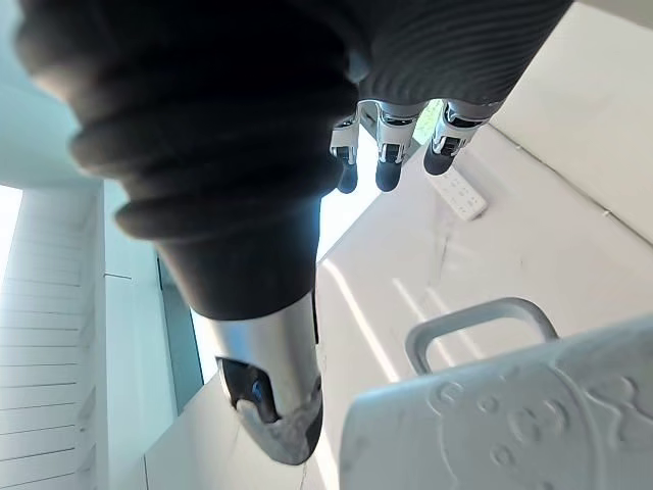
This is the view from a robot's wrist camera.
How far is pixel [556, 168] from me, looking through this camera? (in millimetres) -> 599
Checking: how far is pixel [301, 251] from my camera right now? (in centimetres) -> 6.3
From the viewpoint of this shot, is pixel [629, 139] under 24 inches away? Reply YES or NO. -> YES.
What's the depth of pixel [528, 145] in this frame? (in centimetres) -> 59.6
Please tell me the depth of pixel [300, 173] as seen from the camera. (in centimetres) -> 5.7
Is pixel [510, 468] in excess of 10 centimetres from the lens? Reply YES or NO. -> NO.
